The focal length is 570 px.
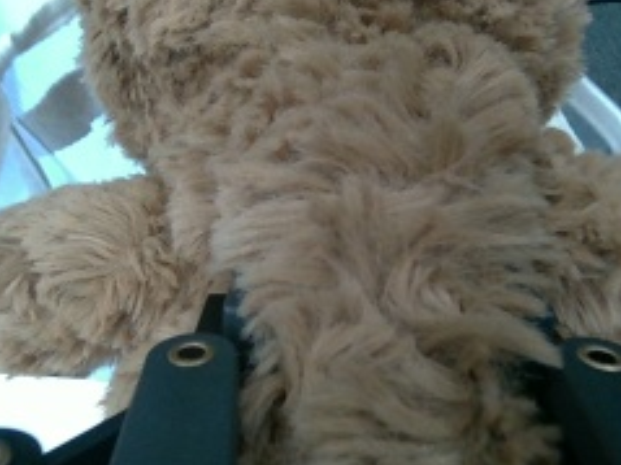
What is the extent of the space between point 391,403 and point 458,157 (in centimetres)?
3.8

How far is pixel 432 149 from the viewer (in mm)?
86

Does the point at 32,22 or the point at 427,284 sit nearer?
the point at 427,284

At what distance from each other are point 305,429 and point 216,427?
0.014 m

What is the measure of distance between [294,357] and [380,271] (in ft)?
0.055

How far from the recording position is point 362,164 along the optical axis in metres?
0.086

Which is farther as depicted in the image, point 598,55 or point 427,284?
point 598,55

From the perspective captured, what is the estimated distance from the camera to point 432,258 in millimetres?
80

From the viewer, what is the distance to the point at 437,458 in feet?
0.226

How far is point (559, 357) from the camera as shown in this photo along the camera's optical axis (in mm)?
73

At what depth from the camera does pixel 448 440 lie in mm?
70

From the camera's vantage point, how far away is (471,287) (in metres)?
0.080

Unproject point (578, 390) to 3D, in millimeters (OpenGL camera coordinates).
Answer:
(32, -19, -67)

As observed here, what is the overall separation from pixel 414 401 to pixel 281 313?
0.069 ft

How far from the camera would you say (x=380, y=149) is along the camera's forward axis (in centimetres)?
8.6

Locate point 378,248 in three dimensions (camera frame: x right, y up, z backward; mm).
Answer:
(10, -2, -81)

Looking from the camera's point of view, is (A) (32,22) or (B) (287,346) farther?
(A) (32,22)

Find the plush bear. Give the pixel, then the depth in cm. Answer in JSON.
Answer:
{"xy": [341, 209], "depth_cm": 8.3}
